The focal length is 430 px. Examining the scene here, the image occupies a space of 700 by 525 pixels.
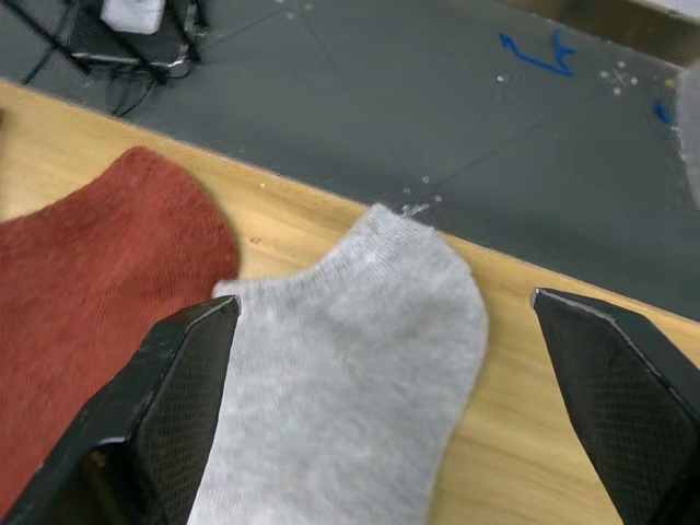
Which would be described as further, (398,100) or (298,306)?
(398,100)

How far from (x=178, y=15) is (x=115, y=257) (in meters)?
0.900

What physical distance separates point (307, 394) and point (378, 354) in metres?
0.028

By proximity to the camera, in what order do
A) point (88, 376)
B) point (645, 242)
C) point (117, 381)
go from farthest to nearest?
1. point (645, 242)
2. point (88, 376)
3. point (117, 381)

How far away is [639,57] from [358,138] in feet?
2.120

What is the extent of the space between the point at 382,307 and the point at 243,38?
907 millimetres

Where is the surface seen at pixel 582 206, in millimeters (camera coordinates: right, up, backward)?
(462, 117, -850)

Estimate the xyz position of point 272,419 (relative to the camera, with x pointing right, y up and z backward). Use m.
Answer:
(-0.028, -0.054, -0.148)

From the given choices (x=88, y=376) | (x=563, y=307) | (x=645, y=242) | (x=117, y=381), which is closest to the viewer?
(x=117, y=381)

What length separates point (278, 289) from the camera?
0.149 m

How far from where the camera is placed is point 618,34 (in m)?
0.925

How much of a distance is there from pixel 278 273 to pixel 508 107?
0.868 meters

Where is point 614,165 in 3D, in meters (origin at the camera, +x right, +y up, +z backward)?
(0.538, 0.203, -0.867)

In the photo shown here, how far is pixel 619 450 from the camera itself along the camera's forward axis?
0.070m

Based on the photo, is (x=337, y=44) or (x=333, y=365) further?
(x=337, y=44)

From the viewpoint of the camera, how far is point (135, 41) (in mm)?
852

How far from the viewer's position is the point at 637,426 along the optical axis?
66mm

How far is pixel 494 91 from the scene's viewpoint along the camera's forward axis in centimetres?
88.3

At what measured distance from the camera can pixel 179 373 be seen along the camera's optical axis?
69 millimetres

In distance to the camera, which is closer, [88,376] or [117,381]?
[117,381]

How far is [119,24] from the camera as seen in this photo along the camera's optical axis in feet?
2.793

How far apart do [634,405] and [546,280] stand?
0.095 meters

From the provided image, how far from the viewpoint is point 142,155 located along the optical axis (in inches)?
6.18
